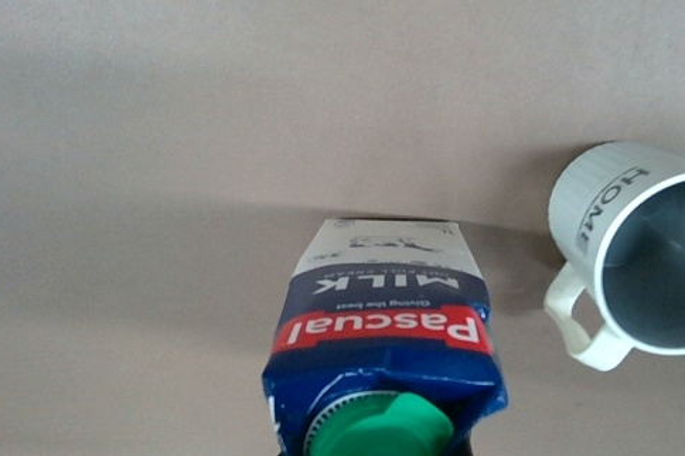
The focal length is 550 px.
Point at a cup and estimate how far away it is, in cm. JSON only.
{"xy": [678, 242], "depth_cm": 29.7}
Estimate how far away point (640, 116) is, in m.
0.30
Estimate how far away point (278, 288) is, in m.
0.33
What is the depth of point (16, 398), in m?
0.35
